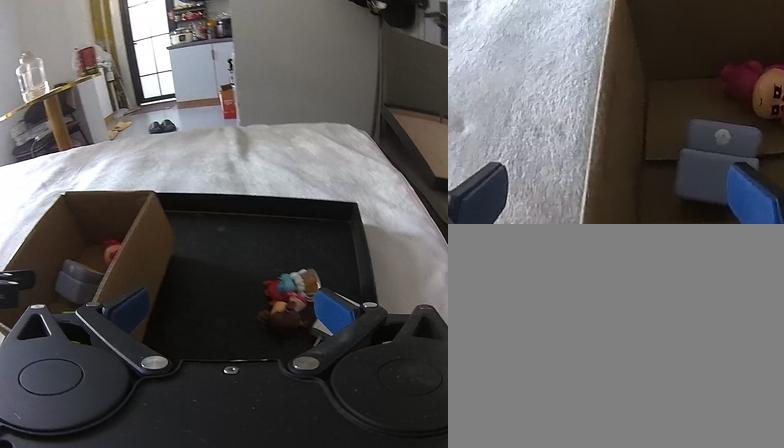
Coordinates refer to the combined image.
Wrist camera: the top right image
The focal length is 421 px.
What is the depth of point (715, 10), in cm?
23.9
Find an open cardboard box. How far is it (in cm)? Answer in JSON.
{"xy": [608, 87], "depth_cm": 18.4}
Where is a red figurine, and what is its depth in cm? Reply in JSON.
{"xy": [773, 92], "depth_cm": 22.3}
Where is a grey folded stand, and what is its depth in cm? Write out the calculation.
Position in the image: (716, 160)
Endpoints: (711, 202), (724, 123)
Size in the image = √((724 - 711)² + (202 - 123)²) = 80 px
True size ≈ 4.0 cm
Depth = focal length × true size / size in the image = 421 × 4.0 / 80 = 21.1 cm
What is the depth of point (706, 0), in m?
0.235
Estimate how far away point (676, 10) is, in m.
0.242
